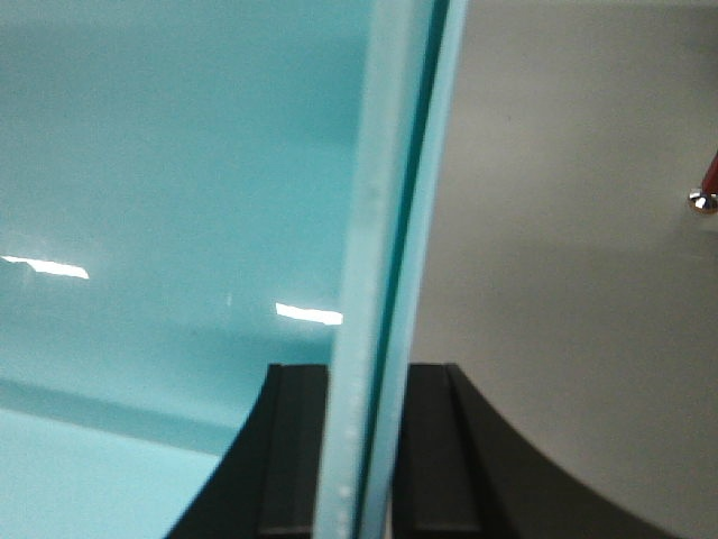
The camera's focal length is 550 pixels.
<question>I'd like to know the distance between point (385, 69) and point (220, 27). Give it in inches.</question>
<answer>5.8 in</answer>
<question>how far behind point (385, 69), depth-wise, is point (53, 349) in inches?</question>
<answer>5.3 in</answer>
<question>Find the distance between point (189, 188) and the camera. Give it in inches.</question>
<answer>8.5 in</answer>
<question>Find the depth of point (220, 27). Give it in inches.</question>
<answer>8.4 in</answer>
<question>is the camera less than 10 in away from point (259, 119)
Return a boolean.</question>
<answer>true</answer>
<question>What is the depth value of point (209, 113) in inches?</question>
<answer>8.4 in</answer>
